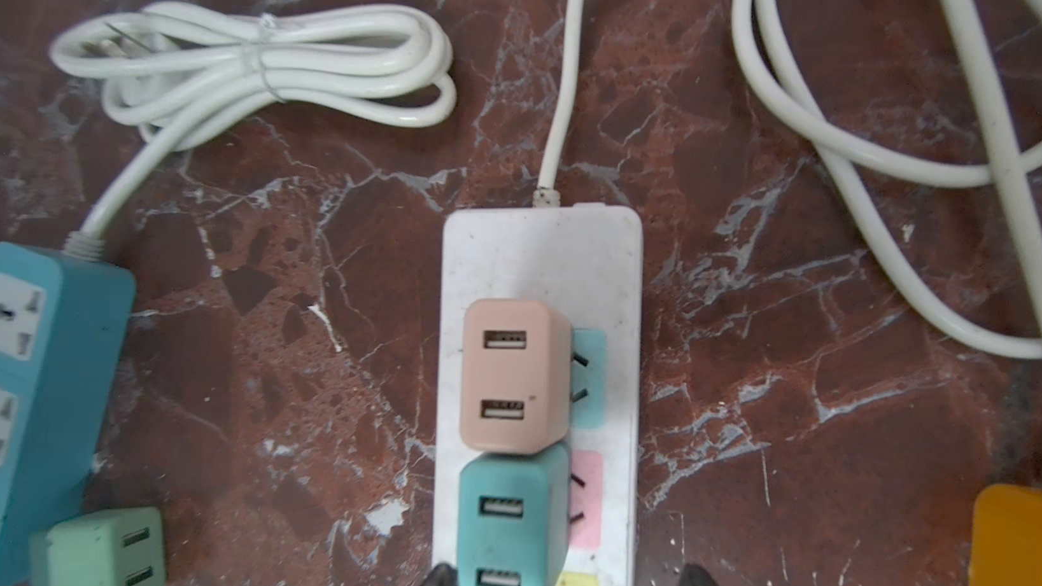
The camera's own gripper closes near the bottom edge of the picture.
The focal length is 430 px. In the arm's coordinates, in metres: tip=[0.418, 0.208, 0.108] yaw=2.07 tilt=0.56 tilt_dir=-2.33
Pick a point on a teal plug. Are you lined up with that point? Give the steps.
Teal plug: at (508, 535)
Where the gripper would land: (590, 497)
Error right in the image ≈ -0.017 m
Error up in the image ≈ 0.002 m
Image right, in the arm's axes = (cos(yaw), sin(yaw)) = (cos(2.07), sin(2.07)) = (-0.479, 0.878)
Image up, in the arm's axes = (-sin(yaw), cos(yaw)) = (-0.878, -0.479)
Move = error right × image right + error up × image up = -0.017 × (-0.479, 0.878) + 0.002 × (-0.878, -0.479) = (0.006, -0.016) m
Target = tip + move = (0.418, 0.208) + (0.006, -0.016) = (0.424, 0.192) m
Distance to move = √(0.006² + (-0.016)²) = 0.017 m
Lined up (within 0.02 m)? 0.017 < 0.02, so yes
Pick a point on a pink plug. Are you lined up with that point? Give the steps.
Pink plug: at (513, 378)
Where the gripper would land: (590, 497)
Error right in the image ≈ -0.016 m
Error up in the image ≈ 0.042 m
Image right, in the arm's axes = (cos(yaw), sin(yaw)) = (cos(2.07), sin(2.07)) = (-0.479, 0.878)
Image up, in the arm's axes = (-sin(yaw), cos(yaw)) = (-0.878, -0.479)
Move = error right × image right + error up × image up = -0.016 × (-0.479, 0.878) + 0.042 × (-0.878, -0.479) = (-0.029, -0.034) m
Target = tip + move = (0.418, 0.208) + (-0.029, -0.034) = (0.389, 0.174) m
Distance to move = √((-0.029)² + (-0.034)²) = 0.045 m
Lined up (within 0.02 m)? 0.045 ≥ 0.02, so no
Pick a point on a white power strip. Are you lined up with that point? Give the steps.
White power strip: at (542, 245)
Where the gripper would land: (590, 497)
Error right in the image ≈ -0.018 m
Error up in the image ≈ 0.087 m
Image right, in the arm's axes = (cos(yaw), sin(yaw)) = (cos(2.07), sin(2.07)) = (-0.479, 0.878)
Image up, in the arm's axes = (-sin(yaw), cos(yaw)) = (-0.878, -0.479)
Move = error right × image right + error up × image up = -0.018 × (-0.479, 0.878) + 0.087 × (-0.878, -0.479) = (-0.068, -0.057) m
Target = tip + move = (0.418, 0.208) + (-0.068, -0.057) = (0.350, 0.151) m
Distance to move = √((-0.068)² + (-0.057)²) = 0.089 m
Lined up (within 0.02 m)? 0.089 ≥ 0.02, so no
